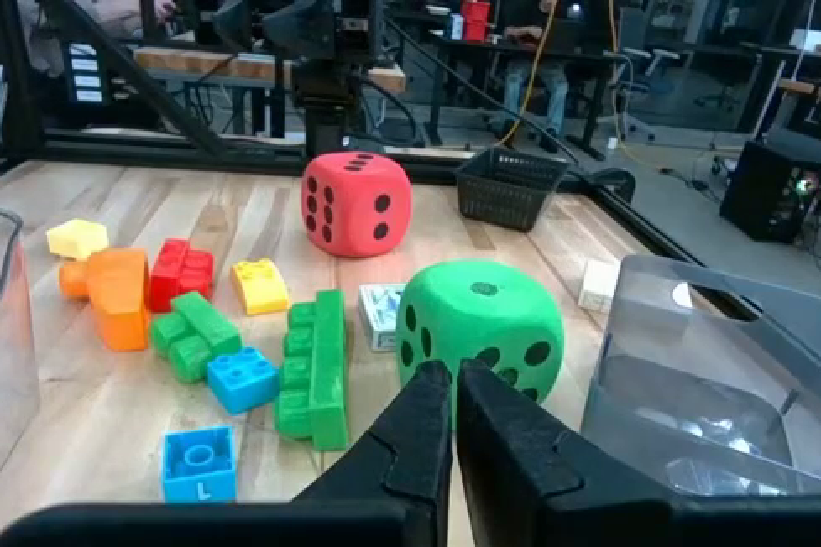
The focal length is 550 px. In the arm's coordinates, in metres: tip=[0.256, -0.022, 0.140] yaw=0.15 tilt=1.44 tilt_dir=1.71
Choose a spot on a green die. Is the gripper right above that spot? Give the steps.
Green die: at (481, 338)
Spot straight below the gripper: below the picture
Error right in the picture: about 0.034 m
Error up in the picture: about 0.163 m
Picture right, in the arm's axes = (cos(yaw), sin(yaw)) = (cos(0.15), sin(0.15)) = (0.989, 0.149)
Picture up, in the arm's axes = (-sin(yaw), cos(yaw)) = (-0.149, 0.989)
Move = error right * picture right + error up * picture up = 0.034 * (0.989, 0.149) + 0.163 * (-0.149, 0.989) = (0.009, 0.166) m
New position = tip + move = (0.256, -0.022) + (0.009, 0.166) = (0.265, 0.144) m
Length of the move = sqrt(0.009^2 + 0.166^2) = 0.166 m
Lined up (within 0.02 m)? 0.166 >= 0.02, so no
